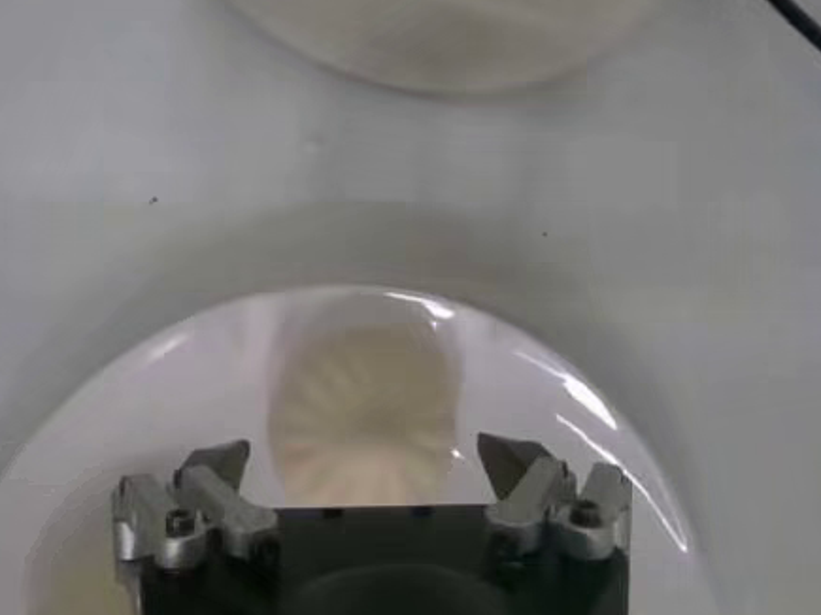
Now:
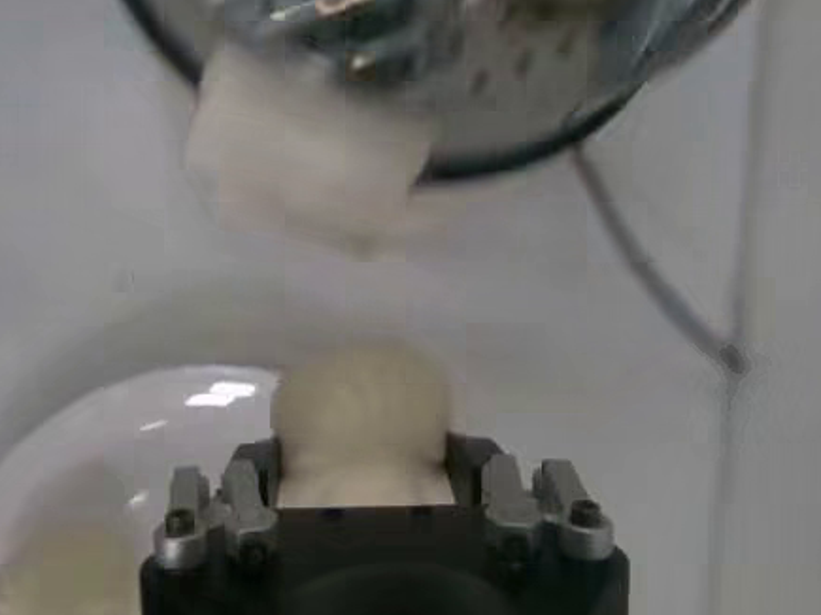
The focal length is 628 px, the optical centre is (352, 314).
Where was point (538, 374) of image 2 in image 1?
[726, 254]
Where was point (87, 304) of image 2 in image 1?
[113, 233]
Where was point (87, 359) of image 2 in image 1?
[123, 307]
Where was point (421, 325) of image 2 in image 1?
[563, 208]
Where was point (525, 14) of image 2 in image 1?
out of view
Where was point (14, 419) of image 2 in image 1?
[33, 401]
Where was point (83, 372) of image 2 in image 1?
[120, 325]
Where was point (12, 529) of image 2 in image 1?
[49, 552]
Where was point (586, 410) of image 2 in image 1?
[797, 294]
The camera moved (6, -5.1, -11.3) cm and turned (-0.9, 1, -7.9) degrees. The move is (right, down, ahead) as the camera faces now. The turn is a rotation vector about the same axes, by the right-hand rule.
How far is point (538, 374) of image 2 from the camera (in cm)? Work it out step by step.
In image 1: (726, 254)
Lens distortion: small
Without the rotation = (726, 254) rotated by (0.9, -1, 7.9) degrees = (717, 296)
Disparity in x = 717 - 538 = 179 px
Pixels from centre = 717 - 352 = 365 px
Depth = (focal length × move right - pixels from centre × move ahead) / disparity = (628 × 6 - 365 × (-11.3)) / 179 = (3768 - (-4124.5)) / 179 = 7892.5 / 179 = 44.1 cm
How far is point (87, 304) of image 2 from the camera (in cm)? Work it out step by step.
In image 1: (113, 233)
Lens distortion: small
Without the rotation = (113, 233) rotated by (0.9, -1, 7.9) degrees = (114, 189)
Disparity in y = 189 - 304 = -115 px
Pixels from centre = 189 - 314 = -125 px
Depth = (focal length × move down - pixels from centre × move ahead) / disparity = (628 × (-5.1) - (-125) × (-11.3)) / (-115) = (-3202.8 - 1412.5) / (-115) = -4615.3 / (-115) = 40.1 cm
